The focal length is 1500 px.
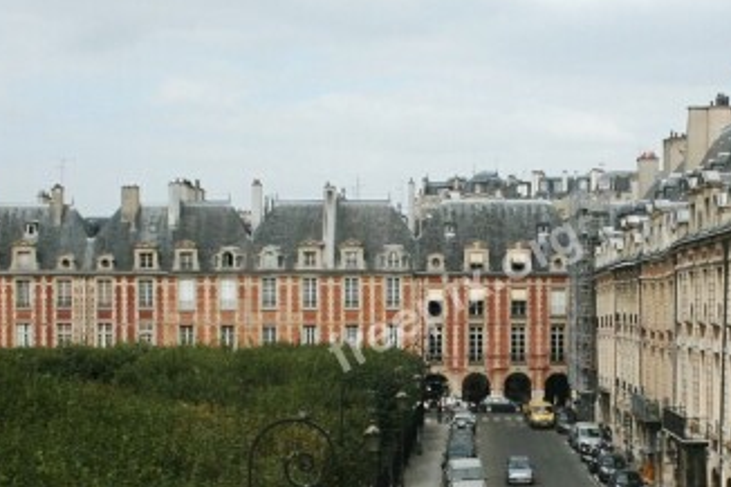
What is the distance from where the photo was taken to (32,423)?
32595 millimetres

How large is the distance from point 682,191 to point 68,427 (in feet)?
113

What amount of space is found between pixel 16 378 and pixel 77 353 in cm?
2810

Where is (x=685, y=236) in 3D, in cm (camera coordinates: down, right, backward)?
(-25, 1045, -4873)

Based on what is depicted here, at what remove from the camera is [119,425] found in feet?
103

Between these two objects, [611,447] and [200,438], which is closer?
[200,438]

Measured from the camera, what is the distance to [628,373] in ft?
221

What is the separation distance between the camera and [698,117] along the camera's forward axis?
62624 millimetres

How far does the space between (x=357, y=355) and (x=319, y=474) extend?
33.2m

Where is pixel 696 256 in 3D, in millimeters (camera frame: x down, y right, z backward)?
(398, 10453, -47040)

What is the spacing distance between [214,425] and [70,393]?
17.2 feet

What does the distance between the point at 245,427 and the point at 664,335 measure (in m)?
25.5

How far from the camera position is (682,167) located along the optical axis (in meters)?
66.7

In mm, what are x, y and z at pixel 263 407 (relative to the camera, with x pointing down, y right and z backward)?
(4343, -2690, -40058)

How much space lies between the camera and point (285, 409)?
38.5m

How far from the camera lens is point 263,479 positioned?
28774 millimetres

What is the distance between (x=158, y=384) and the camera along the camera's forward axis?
52.2 metres

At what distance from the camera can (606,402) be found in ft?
255

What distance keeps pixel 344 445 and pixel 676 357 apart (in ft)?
57.4
